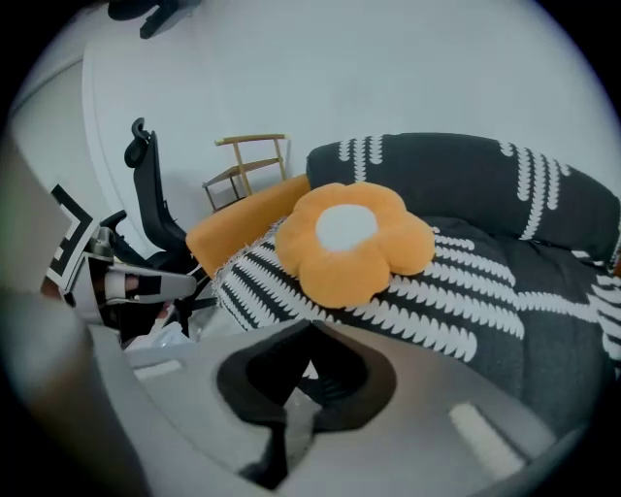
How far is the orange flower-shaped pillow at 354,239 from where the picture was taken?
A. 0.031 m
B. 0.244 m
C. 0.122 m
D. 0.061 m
B.
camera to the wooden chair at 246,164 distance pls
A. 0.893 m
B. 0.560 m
B.
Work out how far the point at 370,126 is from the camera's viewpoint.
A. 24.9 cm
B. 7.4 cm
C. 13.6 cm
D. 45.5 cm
D.
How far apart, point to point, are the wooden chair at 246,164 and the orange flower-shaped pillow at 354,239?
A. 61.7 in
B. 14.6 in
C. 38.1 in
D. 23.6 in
D.
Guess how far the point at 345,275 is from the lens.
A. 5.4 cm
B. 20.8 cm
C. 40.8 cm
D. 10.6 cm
B.
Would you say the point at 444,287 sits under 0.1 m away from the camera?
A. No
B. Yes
A.
